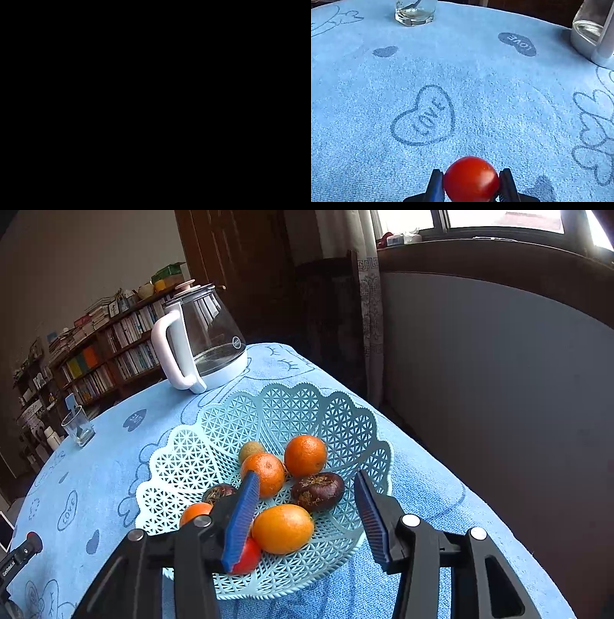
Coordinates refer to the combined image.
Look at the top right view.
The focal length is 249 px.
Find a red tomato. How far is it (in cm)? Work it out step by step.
Position in the image: (470, 182)
Endpoints: (448, 167), (493, 198)
Size in the image = √((493 − 448)² + (198 − 167)²) = 55 px
Actual size ≈ 2.6 cm
Depth = focal length × actual size / size in the image = 249 × 2.6 / 55 = 11.8 cm
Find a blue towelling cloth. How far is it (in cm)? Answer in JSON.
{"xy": [352, 129], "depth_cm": 20.3}
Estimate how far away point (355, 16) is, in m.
0.374
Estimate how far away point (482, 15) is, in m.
0.460
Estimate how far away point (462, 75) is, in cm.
29.1
